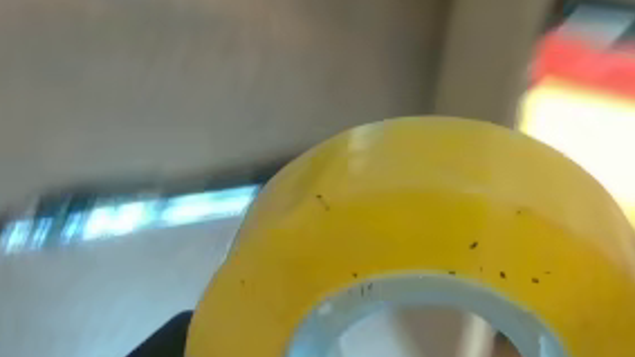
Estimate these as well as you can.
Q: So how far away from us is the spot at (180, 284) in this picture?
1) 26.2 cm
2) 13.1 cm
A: 1)
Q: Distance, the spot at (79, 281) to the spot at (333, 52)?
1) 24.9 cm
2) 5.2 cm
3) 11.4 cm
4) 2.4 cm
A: 3)
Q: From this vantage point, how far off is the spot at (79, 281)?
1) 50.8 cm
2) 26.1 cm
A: 2)
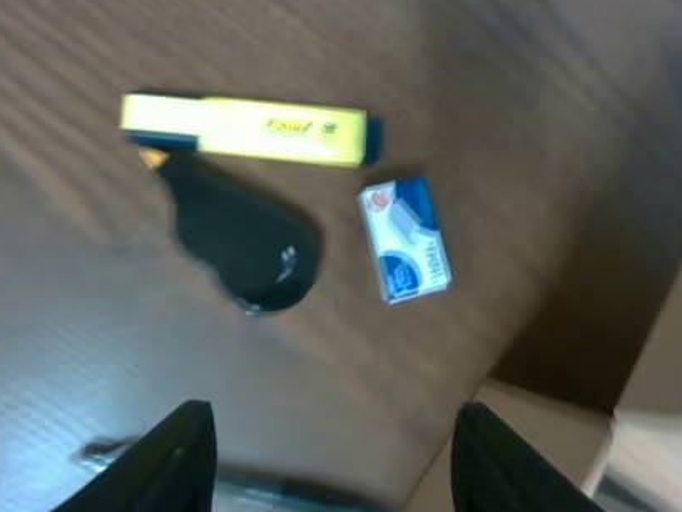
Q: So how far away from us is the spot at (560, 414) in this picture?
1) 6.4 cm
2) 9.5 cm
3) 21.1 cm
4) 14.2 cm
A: 3)
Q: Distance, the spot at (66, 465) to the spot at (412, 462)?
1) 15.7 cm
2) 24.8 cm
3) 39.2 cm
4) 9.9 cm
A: 1)
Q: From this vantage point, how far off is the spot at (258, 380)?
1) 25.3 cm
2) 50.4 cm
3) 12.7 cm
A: 1)
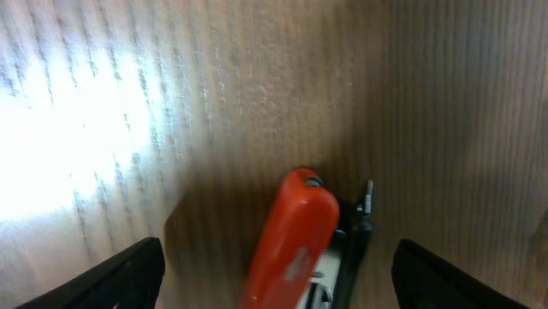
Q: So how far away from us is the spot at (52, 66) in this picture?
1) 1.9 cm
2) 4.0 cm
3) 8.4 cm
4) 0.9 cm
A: 3)
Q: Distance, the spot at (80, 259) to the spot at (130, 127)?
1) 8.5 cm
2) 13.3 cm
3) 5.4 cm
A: 3)
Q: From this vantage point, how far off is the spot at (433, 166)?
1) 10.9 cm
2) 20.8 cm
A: 1)
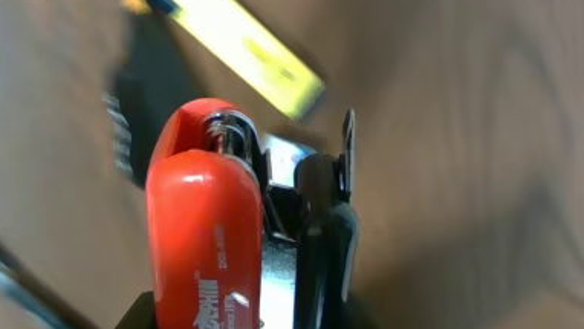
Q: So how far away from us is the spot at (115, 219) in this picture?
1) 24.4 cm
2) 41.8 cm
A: 1)
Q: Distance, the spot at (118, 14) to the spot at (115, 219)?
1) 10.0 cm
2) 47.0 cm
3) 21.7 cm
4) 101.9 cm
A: 1)
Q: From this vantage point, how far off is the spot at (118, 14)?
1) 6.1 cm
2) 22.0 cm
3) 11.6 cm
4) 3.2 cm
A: 2)
